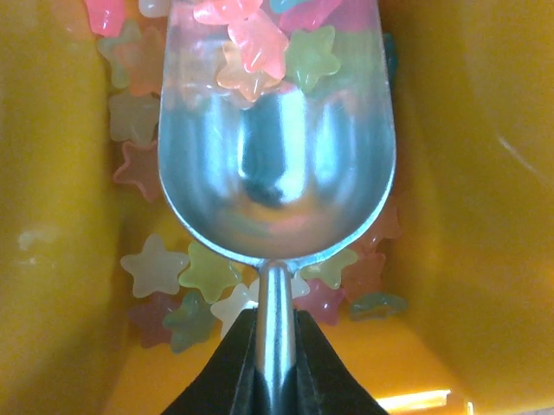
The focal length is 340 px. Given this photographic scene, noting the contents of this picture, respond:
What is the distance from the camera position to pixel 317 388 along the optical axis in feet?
0.183

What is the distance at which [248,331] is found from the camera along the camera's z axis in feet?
0.254

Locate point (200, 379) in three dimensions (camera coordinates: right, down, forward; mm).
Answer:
(-13, 30, 59)

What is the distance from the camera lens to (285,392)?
6.9 centimetres

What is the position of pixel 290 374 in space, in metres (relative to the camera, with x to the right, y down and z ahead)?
(0.004, 0.035, 0.071)

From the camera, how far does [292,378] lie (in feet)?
0.232

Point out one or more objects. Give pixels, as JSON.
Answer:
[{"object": "scoop", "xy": [277, 164]}]

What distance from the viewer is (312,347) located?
2.72 inches

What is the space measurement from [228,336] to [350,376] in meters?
0.028

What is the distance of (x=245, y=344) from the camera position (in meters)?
0.071

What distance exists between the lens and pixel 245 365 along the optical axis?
65 mm

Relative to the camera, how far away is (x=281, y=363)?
7.2 centimetres
